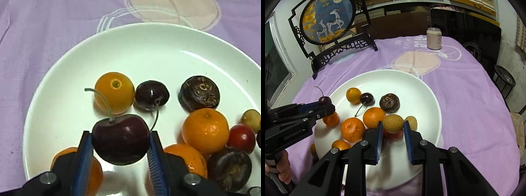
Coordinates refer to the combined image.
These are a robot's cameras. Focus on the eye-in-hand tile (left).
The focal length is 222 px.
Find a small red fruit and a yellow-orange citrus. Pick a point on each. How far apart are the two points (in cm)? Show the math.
Small red fruit: pixel (242, 138), depth ≈ 16.7 cm
Yellow-orange citrus: pixel (114, 92), depth ≈ 17.8 cm
Difference in the image plane ≈ 11.8 cm
Depth difference = 17.8 − 16.7 = 1.1 cm
Total distance = √(difference in the image plane² + depth difference²) = √(11.8² + 1.1²) = 11.9 cm
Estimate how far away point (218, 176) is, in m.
0.15
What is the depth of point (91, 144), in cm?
11.6
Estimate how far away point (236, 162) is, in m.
0.15
